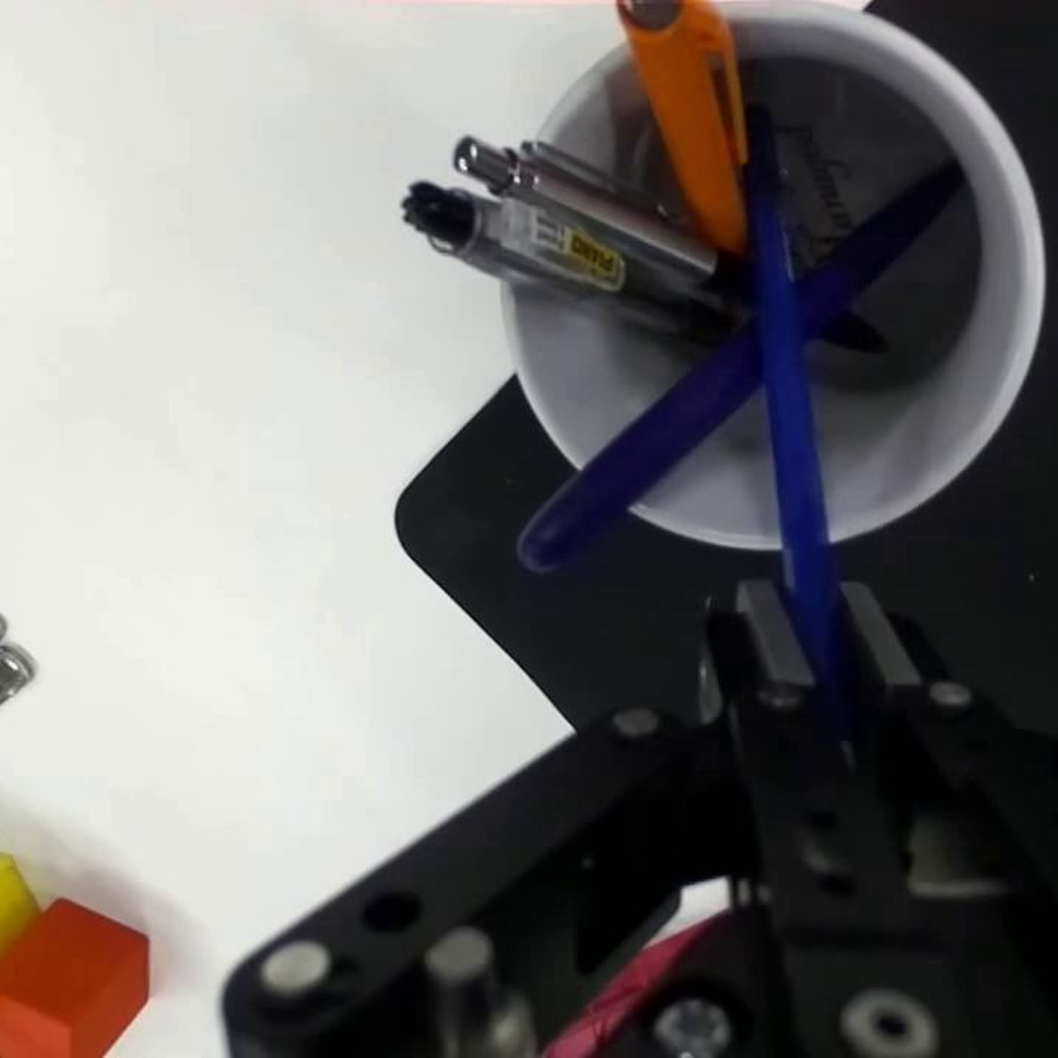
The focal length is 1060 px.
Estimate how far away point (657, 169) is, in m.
0.188
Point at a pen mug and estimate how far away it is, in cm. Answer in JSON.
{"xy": [1014, 279], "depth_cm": 16.2}
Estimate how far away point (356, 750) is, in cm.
39.3
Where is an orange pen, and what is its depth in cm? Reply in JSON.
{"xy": [691, 124], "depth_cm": 15.8}
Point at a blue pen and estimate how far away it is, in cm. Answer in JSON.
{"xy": [791, 397], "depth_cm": 18.1}
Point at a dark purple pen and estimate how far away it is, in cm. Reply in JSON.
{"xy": [639, 447], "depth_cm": 18.6}
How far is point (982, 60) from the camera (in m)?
0.243
